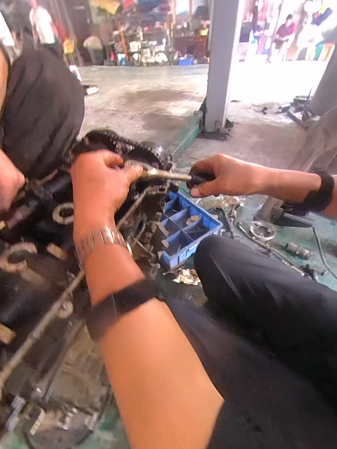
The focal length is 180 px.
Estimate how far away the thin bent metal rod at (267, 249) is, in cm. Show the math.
Opposite edges: (235, 225), (304, 274)
Physical size: about 40.1 cm
Size in pixels = sqrt((304 - 235)^2 + (274 - 225)^2) = 85 px
Distance from the camera = focal length * physical size / size in pixels = 180 * 40.1 / 85 = 84.9 cm
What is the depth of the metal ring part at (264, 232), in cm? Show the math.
Opposite edges: (249, 231), (276, 231)
Physical size: about 13.7 cm
Size in pixels = 276 - 249 = 27 px
Distance from the camera = focal length * physical size / size in pixels = 180 * 13.7 / 27 = 91.3 cm
